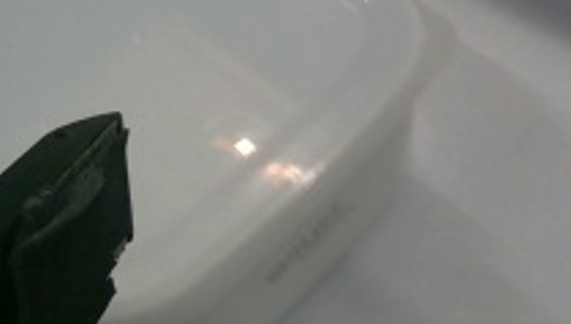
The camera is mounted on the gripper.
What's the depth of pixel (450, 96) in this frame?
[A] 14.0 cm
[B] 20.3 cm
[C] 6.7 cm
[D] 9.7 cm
[B] 20.3 cm
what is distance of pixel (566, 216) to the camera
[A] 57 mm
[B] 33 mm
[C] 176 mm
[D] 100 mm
[C] 176 mm
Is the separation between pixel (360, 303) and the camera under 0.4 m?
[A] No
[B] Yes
[B] Yes
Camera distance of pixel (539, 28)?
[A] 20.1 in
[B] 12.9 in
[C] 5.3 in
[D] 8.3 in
[D] 8.3 in
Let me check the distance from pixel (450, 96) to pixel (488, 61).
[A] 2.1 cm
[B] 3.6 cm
[A] 2.1 cm
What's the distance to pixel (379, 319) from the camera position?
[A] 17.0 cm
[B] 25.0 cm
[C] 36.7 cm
[A] 17.0 cm
